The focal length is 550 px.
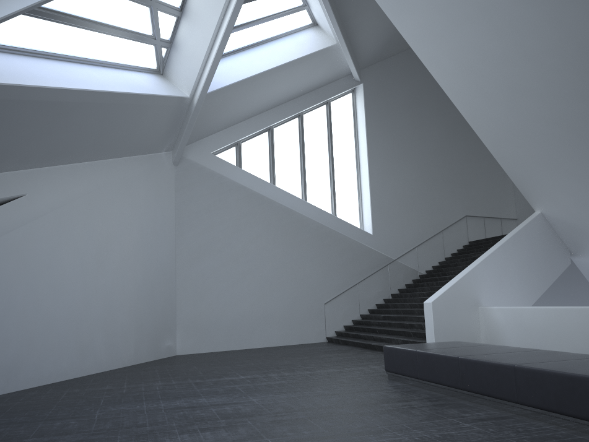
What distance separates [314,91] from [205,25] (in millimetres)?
6944

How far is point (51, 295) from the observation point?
10.9 metres

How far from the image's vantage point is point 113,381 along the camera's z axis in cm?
1060

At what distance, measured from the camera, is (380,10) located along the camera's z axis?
18527 millimetres

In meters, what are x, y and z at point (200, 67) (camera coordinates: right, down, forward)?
(-2.42, -3.97, 14.18)

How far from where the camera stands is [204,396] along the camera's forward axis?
334 inches

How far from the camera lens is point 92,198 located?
40.7 feet

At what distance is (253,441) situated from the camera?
5.61 metres

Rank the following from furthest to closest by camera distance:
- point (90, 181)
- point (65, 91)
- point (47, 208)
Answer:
point (90, 181) → point (47, 208) → point (65, 91)

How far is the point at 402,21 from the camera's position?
12669 mm

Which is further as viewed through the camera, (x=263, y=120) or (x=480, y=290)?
(x=263, y=120)

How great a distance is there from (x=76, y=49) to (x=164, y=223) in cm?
564

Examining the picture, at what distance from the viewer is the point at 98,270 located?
12439mm

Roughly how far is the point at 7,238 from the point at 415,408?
25.0 ft

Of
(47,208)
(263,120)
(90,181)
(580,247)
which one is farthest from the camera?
(263,120)

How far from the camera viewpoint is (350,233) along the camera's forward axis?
19720 millimetres

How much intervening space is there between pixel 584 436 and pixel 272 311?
501 inches

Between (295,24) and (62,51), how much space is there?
8698 millimetres

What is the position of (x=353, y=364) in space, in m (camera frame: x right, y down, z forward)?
(1.26, 3.08, 11.79)

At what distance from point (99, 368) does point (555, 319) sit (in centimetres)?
968

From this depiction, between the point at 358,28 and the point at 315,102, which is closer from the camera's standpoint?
the point at 358,28

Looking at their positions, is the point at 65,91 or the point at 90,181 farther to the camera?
the point at 90,181

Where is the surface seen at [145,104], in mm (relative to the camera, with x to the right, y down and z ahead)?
(-3548, -2776, 13008)
